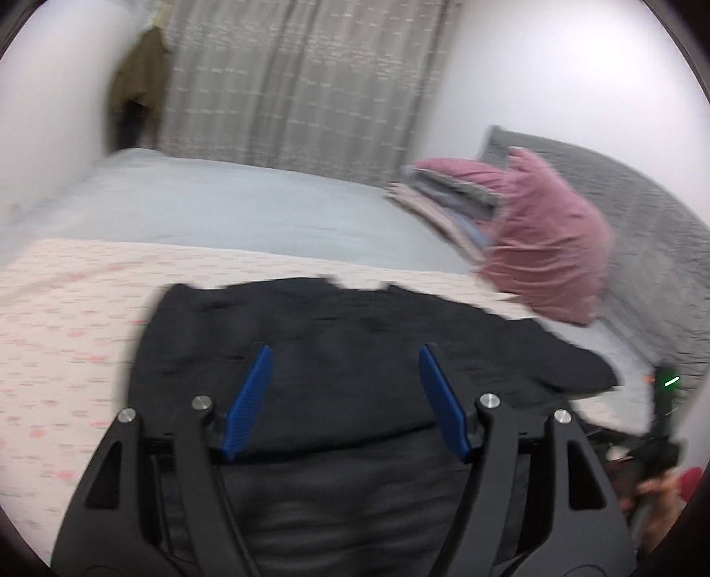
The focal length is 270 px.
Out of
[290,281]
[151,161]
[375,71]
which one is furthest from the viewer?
[375,71]

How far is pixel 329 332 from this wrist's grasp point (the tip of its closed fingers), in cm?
17.4

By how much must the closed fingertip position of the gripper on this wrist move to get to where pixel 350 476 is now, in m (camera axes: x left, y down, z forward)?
(-0.003, 0.112, 0.047)

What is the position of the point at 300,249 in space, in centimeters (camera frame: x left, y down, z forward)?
(9.7, -7.9, 56.2)

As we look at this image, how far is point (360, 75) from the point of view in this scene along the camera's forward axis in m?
1.626

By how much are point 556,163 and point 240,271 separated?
136.6cm

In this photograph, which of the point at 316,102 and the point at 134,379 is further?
the point at 316,102

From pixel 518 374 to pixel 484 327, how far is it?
4.32 inches

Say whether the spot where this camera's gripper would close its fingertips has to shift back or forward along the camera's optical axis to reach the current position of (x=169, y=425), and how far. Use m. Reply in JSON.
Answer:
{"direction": "back", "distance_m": 0.068}

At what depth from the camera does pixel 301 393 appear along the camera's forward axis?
0.728ft

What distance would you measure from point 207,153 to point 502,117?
208.6 centimetres

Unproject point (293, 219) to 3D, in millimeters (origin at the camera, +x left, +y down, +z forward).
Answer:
(137, -176, 691)

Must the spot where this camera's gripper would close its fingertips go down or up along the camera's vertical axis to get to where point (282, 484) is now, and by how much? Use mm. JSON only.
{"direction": "down", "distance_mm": 110}

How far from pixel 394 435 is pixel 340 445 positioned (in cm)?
5.5

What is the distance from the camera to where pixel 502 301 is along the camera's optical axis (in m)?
0.620

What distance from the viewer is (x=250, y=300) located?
310 millimetres

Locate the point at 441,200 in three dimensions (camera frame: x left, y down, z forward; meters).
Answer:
(-0.390, -0.356, 1.047)

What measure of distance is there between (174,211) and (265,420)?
0.589 m

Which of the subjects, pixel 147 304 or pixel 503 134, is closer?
pixel 147 304

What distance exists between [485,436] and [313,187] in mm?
1082

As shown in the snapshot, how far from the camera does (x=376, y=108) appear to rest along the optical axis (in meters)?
1.826

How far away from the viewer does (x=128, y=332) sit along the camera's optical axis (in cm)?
24.8

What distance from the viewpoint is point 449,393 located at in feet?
0.269

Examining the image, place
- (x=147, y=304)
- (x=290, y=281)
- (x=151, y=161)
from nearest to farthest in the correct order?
(x=147, y=304), (x=290, y=281), (x=151, y=161)

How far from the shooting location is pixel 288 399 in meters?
0.213

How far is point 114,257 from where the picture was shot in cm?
34.3

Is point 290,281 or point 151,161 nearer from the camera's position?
point 290,281
